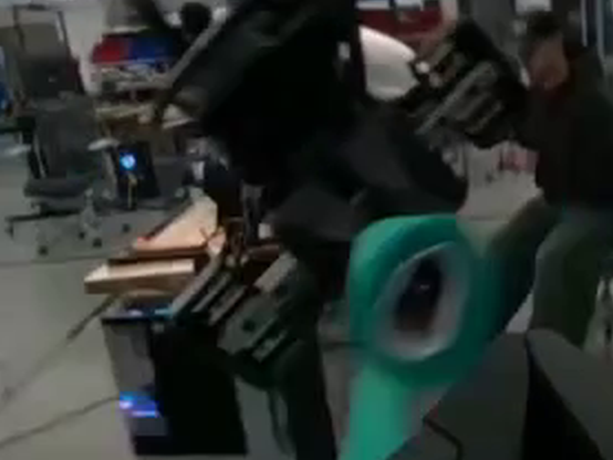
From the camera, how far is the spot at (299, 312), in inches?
11.5 in
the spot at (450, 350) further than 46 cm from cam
no
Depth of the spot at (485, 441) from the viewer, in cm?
6.6 cm
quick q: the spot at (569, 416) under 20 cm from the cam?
yes
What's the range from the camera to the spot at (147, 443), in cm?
266.0 cm
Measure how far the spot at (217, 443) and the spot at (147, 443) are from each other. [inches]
11.7 in
